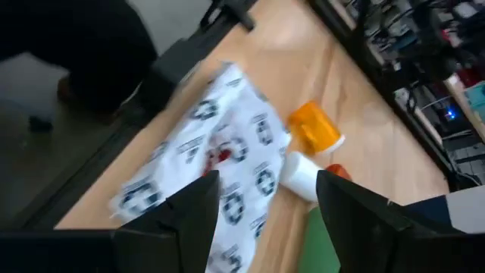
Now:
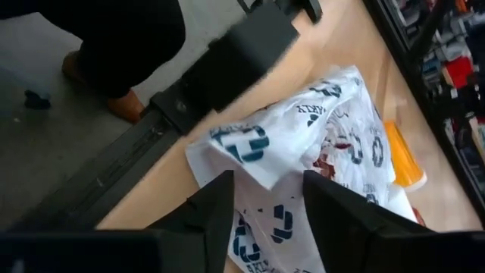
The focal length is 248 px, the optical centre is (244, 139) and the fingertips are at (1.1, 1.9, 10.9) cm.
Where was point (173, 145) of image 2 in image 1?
[135, 136]
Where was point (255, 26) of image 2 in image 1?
[171, 60]
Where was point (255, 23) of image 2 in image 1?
[171, 58]
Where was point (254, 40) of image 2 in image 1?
[171, 69]
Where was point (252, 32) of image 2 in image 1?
[169, 65]
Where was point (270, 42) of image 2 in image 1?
[182, 68]
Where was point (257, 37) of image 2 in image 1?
[173, 67]
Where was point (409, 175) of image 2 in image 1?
[330, 138]
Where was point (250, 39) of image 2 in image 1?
[169, 69]
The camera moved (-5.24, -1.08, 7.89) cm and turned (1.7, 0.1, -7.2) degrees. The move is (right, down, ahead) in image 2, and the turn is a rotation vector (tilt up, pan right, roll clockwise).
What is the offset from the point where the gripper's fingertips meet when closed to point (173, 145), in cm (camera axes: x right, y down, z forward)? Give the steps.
Match in image 1: (135, 136)
Lens distortion: small
Corrected for the turn = (135, 136) rotated by (-1.7, -0.1, 7.2) degrees = (135, 130)
Shift in x = 135 - 173 = -38 px
Pixels from centre = 135 - 244 = -109 px
Depth = (focal length · move right - pixels from centre · move ahead) / shift = (248 · (-5.24) - (-109) · 7.89) / (-38) = (-1299.52 - (-860.01)) / (-38) = -439.51 / (-38) = 11.6 cm
Right of the camera = (x - centre x) · depth / focal length = (173 - 244) · 11.6 / 248 = -3.3 cm
Down from the camera = (y - centre y) · depth / focal length = (145 - 139) · 11.6 / 248 = 0.3 cm
From the fingertips = (right, down, depth) - fingertips = (-3.3, 0.3, 11.6) - (1.1, 1.9, 10.9) = (-4.4, -1.6, 0.7) cm
Between the fingers? maybe
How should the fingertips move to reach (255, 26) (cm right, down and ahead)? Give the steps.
Match in image 1: (171, 60)
Lens distortion: small
Corrected for the turn = (171, 60) rotated by (-1.7, -0.1, 7.2) degrees = (181, 60)
Shift in x = 181 - 255 = -74 px
Pixels from centre = 181 - 244 = -63 px
Depth = (focal length · move right - pixels from centre · move ahead) / shift = (248 · (-5.24) - (-63) · 7.89) / (-74) = (-1299.52 - (-497.07)) / (-74) = -802.45 / (-74) = 10.8 cm
Right of the camera = (x - centre x) · depth / focal length = (255 - 244) · 10.8 / 248 = 0.5 cm
Down from the camera = (y - centre y) · depth / focal length = (26 - 139) · 10.8 / 248 = -4.9 cm
From the fingertips = (right, down, depth) - fingertips = (0.5, -4.9, 10.8) - (1.1, 1.9, 10.9) = (-0.6, -6.8, -0.1) cm
Between the fingers? no
